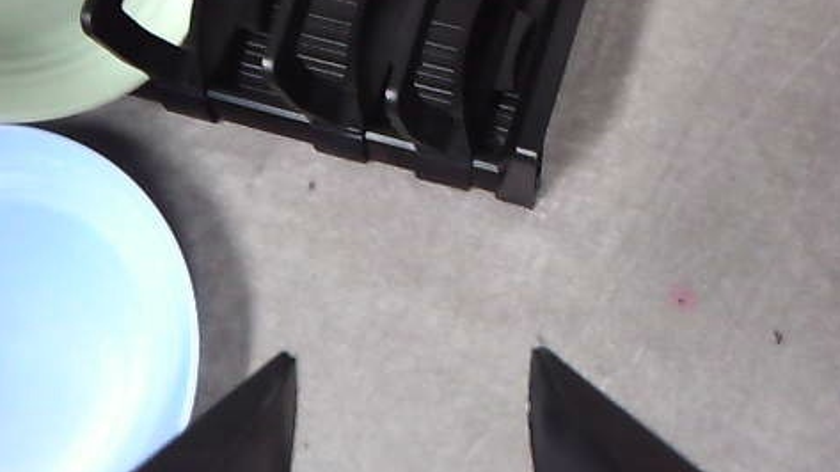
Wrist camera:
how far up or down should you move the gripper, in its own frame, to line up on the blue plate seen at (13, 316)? down: 10.3 centimetres
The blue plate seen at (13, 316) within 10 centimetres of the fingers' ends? no
